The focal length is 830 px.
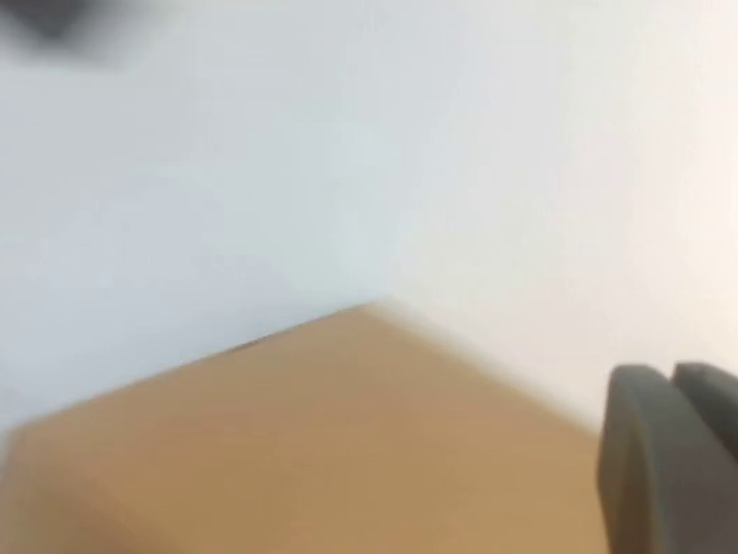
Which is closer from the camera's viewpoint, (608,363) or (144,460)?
(144,460)

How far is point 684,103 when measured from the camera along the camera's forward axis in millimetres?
535

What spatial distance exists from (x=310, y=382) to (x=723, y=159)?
295 millimetres

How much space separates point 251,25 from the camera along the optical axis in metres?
0.586

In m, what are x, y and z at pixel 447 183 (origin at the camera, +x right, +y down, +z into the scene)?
(0.057, -0.068, 0.608)

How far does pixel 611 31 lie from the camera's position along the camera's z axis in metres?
0.534

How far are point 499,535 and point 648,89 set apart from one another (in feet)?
0.969

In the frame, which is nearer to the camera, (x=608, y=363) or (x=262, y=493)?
(x=262, y=493)

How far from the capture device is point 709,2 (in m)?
0.508

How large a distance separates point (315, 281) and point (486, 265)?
0.438 feet

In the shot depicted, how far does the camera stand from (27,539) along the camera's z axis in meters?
0.382

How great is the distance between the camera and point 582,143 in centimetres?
56.7

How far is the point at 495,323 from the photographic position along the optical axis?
0.624 m

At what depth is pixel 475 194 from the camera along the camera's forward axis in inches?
23.79

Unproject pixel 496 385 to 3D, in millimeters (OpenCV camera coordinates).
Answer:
(93, 79, 614)

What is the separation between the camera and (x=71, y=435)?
389mm

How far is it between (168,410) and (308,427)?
80 millimetres

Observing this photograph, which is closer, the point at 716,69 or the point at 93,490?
the point at 93,490

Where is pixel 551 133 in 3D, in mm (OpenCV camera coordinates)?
(124, -98, 573)

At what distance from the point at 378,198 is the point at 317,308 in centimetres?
10.1
